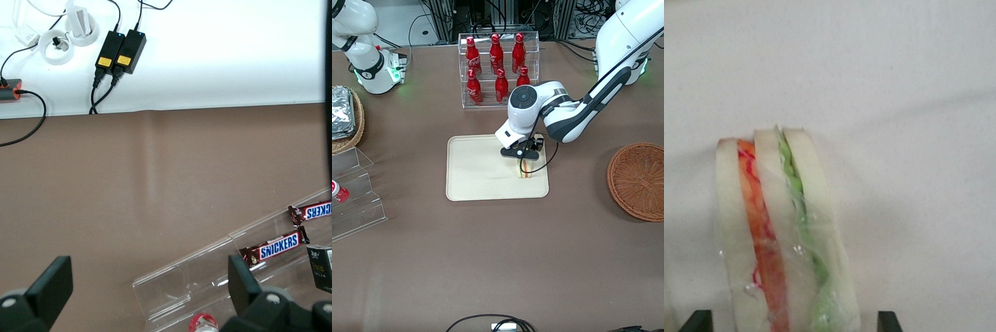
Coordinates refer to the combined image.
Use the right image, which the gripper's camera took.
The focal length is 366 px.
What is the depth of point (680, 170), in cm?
19.6
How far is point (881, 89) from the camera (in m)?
0.19
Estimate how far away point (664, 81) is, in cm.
18.8
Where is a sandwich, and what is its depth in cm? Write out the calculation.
Pixel: (789, 287)
Edges: (730, 288), (848, 272)
Size in the image = √((848 − 730)² + (288 − 272)²) = 119 px
True size ≈ 4.7 cm
Depth = focal length × true size ÷ size in the image = 366 × 4.7 ÷ 119 = 14.5 cm
